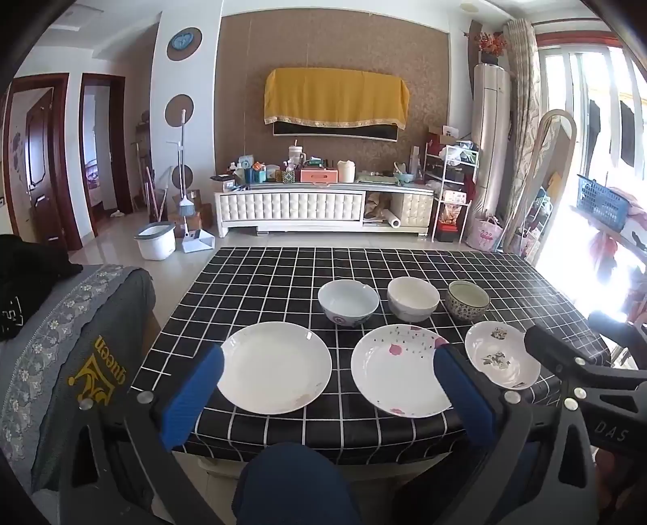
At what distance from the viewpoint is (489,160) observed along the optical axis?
1583mm

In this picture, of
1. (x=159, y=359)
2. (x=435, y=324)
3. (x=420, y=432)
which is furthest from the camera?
(x=435, y=324)

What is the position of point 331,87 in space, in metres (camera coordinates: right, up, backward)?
(0.032, 1.436, -1.542)

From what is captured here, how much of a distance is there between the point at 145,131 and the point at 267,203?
225.9 centimetres

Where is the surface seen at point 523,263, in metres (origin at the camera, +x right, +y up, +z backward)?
(0.751, 0.032, -0.735)

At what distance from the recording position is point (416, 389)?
1.080 ft

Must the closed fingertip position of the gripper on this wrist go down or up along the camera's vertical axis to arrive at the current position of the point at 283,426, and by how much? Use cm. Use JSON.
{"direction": "down", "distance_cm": 17.0}

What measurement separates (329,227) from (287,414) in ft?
5.48

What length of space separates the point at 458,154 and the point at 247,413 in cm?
202.6

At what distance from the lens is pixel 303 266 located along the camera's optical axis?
646 millimetres

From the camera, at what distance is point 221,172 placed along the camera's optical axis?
6.255 feet

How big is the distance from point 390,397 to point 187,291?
491mm

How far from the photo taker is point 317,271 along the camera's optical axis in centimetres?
62.6

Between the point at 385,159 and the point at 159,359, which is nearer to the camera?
the point at 159,359

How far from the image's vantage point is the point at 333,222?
73.03 inches

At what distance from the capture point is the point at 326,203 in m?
1.77

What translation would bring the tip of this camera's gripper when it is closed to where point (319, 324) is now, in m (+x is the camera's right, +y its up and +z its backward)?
(-0.015, -0.066, -0.330)

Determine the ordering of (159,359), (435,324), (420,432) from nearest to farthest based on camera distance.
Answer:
(420,432), (159,359), (435,324)

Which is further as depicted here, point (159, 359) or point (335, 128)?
point (335, 128)

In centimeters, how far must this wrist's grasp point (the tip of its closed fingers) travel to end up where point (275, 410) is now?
21.7

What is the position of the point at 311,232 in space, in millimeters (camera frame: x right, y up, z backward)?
(-127, 305, -1933)

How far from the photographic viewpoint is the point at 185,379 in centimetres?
7.5

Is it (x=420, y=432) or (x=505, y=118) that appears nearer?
(x=420, y=432)

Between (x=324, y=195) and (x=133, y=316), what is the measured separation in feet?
4.86

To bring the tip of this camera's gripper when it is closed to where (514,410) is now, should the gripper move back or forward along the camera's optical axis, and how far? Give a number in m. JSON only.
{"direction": "back", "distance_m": 0.075}

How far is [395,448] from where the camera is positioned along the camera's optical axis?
0.27 meters

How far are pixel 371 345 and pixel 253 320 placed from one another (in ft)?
0.75
